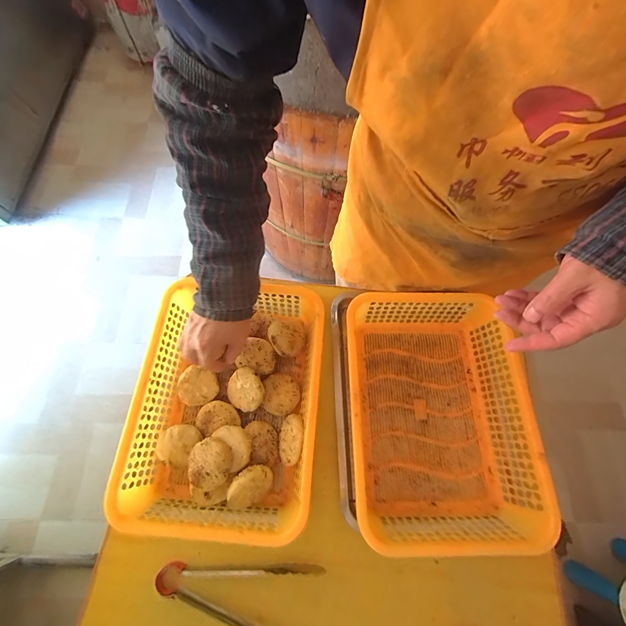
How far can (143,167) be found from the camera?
1561 millimetres

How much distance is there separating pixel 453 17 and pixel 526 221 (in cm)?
23.3

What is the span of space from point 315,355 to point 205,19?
0.378 meters

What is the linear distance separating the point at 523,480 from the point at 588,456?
4.068 ft

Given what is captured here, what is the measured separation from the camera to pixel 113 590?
414mm

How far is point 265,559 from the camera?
0.443m

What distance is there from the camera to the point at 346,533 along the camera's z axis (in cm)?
45.5

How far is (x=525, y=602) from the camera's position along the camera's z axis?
0.429 meters

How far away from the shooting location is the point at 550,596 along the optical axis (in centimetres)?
43.5

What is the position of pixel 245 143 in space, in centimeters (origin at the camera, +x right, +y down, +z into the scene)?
(-7.3, -18.3, 32.7)

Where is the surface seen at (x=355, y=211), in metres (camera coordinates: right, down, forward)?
(0.072, -0.172, 0.511)

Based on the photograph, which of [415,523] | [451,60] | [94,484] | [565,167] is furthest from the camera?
[94,484]

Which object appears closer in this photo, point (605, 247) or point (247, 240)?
point (605, 247)

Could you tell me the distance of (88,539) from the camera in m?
1.021

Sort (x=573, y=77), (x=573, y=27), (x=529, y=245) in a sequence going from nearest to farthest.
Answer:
(x=573, y=27), (x=573, y=77), (x=529, y=245)

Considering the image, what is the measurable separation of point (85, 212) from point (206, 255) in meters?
1.510

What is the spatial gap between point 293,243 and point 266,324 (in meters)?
0.611

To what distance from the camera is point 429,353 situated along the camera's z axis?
555mm

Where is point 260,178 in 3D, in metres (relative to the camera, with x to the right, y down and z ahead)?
(-0.064, -0.162, 0.364)

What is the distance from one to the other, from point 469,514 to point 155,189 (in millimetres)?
1728

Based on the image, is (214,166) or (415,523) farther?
(415,523)

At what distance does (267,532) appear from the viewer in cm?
37.7

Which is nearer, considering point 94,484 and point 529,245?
point 529,245
